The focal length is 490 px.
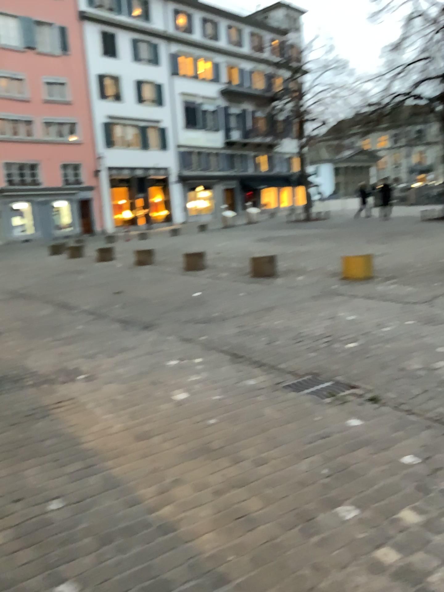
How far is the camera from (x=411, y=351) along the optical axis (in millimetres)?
4480

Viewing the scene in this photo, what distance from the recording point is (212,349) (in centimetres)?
495

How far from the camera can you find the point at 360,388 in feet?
12.4

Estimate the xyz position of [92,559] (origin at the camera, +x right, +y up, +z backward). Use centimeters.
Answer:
(-52, -109, -200)

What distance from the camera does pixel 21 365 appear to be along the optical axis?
15.3 feet

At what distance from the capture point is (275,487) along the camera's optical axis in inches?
97.3

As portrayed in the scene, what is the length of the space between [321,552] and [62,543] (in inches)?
43.2

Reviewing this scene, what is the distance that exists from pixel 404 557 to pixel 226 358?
2.89 metres

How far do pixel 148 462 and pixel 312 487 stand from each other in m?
0.94

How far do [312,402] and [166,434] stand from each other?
1.10 metres

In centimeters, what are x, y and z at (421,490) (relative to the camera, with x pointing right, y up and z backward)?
(96, -96, -237)

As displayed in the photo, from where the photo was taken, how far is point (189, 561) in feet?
6.40

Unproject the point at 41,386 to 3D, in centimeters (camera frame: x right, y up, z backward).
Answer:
(-150, -81, -412)

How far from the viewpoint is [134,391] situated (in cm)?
395

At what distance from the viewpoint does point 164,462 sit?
2.80 metres

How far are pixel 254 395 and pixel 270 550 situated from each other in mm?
1783

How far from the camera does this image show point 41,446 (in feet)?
10.1
